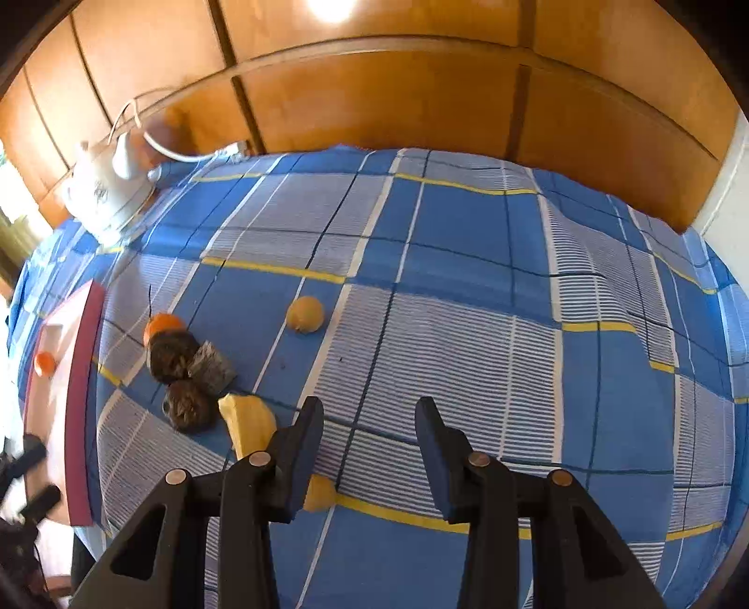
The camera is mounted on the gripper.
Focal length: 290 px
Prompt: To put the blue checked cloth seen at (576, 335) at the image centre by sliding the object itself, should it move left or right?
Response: Left.

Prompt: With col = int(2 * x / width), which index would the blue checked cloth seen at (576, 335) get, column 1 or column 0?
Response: Column 1.

